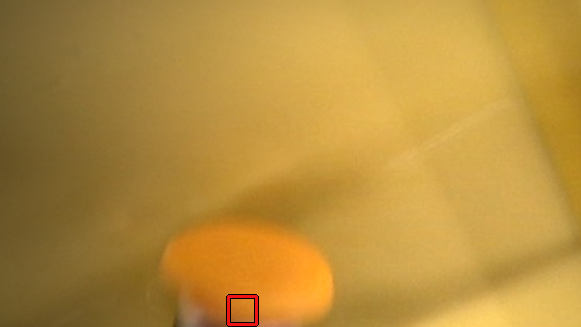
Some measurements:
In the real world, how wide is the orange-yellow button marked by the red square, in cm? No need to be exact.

Close to 4 centimeters.

